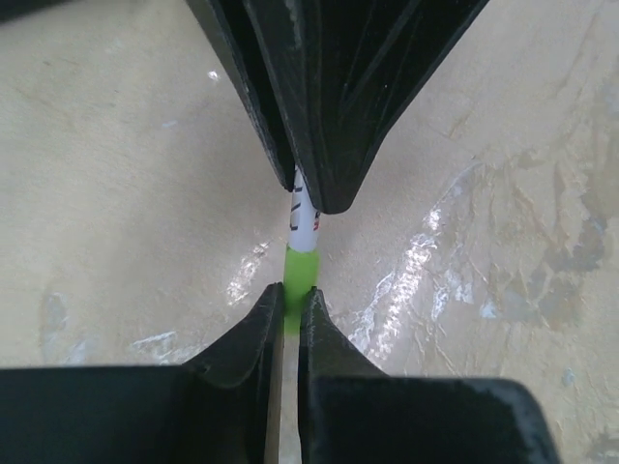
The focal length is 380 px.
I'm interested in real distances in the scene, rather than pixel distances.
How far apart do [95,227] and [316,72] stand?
0.166m

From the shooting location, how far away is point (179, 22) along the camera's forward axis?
0.710 ft

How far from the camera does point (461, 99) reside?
0.723ft

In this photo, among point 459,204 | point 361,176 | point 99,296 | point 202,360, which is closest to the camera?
point 202,360

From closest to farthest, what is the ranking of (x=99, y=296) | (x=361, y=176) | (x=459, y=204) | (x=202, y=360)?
1. (x=202, y=360)
2. (x=361, y=176)
3. (x=99, y=296)
4. (x=459, y=204)

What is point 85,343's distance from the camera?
0.607 feet

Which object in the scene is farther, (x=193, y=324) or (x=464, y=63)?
(x=464, y=63)

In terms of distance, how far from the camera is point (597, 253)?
0.210 meters

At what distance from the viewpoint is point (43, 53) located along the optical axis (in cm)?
20.8

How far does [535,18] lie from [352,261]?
0.632 feet

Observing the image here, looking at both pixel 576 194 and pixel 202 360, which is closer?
pixel 202 360

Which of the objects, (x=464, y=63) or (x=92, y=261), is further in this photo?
(x=464, y=63)

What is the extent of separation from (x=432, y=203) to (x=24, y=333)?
0.723 feet

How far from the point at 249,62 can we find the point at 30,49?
194 millimetres

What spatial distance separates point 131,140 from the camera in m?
0.203

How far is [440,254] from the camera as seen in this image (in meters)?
0.204

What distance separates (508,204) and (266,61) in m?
0.178

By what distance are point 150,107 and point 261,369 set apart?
7.21 inches

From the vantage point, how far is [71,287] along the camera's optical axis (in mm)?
189

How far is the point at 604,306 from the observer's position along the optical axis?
206 mm

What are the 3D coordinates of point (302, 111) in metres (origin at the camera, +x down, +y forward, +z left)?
(-0.028, 0.086, 0.003)

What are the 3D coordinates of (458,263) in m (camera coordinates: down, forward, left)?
(0.015, 0.204, -0.078)

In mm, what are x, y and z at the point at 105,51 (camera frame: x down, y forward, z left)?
(-104, 211, 119)
